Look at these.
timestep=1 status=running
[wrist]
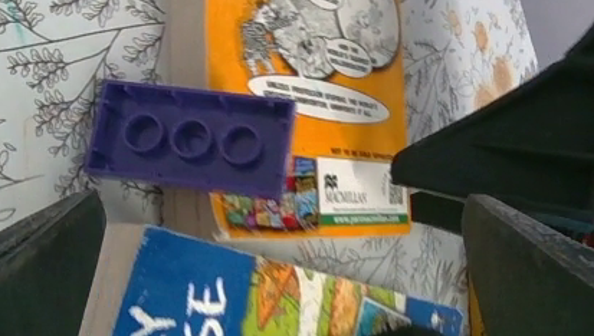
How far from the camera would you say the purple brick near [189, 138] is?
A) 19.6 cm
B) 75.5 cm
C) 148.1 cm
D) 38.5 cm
A) 19.6 cm
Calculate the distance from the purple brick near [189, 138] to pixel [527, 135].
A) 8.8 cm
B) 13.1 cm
B) 13.1 cm
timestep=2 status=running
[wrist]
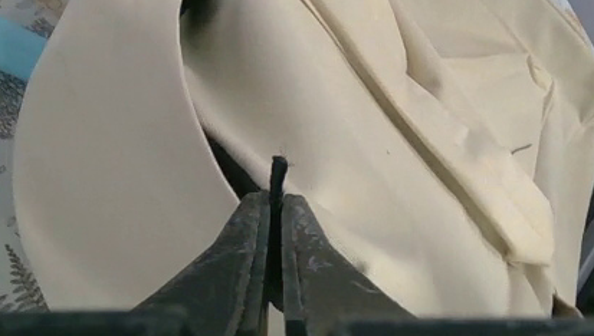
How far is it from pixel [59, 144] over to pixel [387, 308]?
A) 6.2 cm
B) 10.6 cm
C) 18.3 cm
C) 18.3 cm
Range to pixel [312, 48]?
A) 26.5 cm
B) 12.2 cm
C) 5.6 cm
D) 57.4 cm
A) 26.5 cm
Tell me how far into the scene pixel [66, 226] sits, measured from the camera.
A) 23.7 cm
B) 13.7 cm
A) 23.7 cm
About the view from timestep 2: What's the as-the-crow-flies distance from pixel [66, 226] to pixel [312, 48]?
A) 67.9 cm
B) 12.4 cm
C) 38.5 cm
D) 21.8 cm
B) 12.4 cm
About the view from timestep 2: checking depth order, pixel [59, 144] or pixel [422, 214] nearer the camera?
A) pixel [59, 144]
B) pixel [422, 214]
A) pixel [59, 144]
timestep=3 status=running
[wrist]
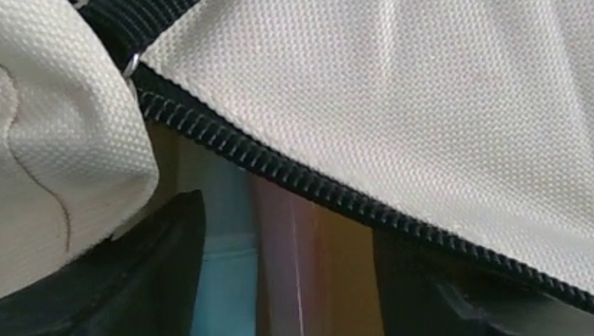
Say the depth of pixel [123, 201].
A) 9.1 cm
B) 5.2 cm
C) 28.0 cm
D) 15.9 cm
A) 9.1 cm
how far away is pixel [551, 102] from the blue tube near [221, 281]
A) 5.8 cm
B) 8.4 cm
B) 8.4 cm
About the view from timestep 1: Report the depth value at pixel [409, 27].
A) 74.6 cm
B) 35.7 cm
B) 35.7 cm
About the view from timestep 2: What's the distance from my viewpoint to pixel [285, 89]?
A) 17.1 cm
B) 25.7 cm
B) 25.7 cm
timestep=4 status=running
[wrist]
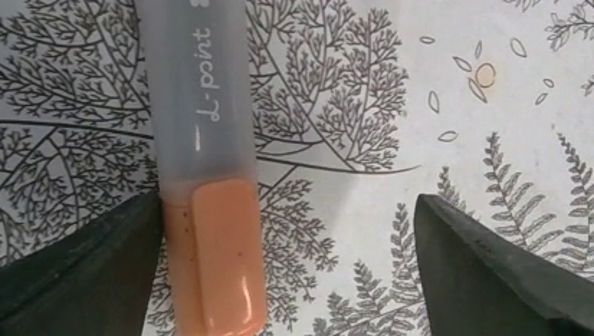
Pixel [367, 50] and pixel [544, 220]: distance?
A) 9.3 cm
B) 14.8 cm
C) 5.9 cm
A) 9.3 cm
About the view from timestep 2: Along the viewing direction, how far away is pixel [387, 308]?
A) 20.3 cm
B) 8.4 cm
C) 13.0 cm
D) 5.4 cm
B) 8.4 cm
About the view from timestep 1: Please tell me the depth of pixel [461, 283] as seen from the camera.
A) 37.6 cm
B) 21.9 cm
A) 37.6 cm
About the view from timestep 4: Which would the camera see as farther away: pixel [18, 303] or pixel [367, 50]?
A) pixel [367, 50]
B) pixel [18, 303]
A) pixel [367, 50]
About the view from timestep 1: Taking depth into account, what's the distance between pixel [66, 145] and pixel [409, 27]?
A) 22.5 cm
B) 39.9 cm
A) 22.5 cm
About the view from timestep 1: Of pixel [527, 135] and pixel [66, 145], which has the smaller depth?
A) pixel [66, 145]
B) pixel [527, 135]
A) pixel [66, 145]
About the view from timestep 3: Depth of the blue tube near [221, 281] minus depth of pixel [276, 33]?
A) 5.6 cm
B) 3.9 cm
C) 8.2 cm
A) 5.6 cm
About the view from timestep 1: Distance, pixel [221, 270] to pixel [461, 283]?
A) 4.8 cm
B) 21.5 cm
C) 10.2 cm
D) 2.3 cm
B) 21.5 cm
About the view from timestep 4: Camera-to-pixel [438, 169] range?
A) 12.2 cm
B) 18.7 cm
B) 18.7 cm
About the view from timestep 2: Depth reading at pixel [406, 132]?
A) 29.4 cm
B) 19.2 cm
A) 29.4 cm
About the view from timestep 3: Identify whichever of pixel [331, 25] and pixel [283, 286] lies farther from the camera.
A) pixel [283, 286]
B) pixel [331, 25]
A) pixel [283, 286]
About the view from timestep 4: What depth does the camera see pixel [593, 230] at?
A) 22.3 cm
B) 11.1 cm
A) 22.3 cm
